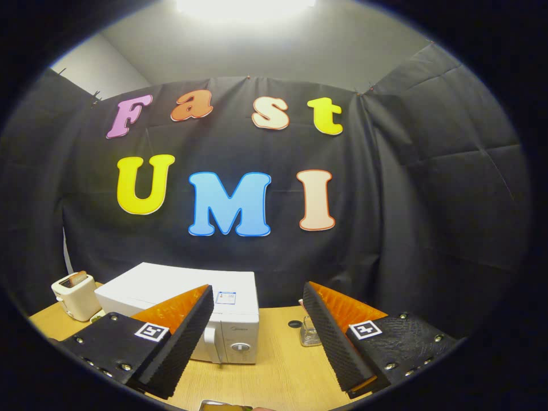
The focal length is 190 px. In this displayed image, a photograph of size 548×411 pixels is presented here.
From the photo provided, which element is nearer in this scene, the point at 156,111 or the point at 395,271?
the point at 395,271

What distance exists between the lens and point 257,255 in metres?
0.732

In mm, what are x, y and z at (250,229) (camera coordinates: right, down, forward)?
(-92, 111, 738)

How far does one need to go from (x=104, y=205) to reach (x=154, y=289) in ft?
2.076

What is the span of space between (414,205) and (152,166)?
112.9 cm

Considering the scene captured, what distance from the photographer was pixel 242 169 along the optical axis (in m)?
0.757

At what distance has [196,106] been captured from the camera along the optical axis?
749 millimetres

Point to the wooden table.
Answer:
(277, 365)

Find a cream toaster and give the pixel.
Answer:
(75, 295)

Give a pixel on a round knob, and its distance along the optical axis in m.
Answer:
[239,346], 0.268 m

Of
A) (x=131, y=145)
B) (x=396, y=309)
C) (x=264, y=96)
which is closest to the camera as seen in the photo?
(x=396, y=309)

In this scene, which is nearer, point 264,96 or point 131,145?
point 131,145

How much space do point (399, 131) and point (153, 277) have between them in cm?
115.1

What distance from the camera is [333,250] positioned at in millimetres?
780

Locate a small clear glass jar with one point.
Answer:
(310,333)

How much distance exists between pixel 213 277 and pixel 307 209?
483 mm

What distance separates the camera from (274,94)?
827 millimetres

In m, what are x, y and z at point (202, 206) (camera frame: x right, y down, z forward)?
(-0.288, 0.005, 0.716)

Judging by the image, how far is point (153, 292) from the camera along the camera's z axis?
32.9cm

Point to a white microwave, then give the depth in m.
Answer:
(172, 279), 0.425 m

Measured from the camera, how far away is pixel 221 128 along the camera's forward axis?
2.489ft

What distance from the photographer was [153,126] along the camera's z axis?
2.309 ft
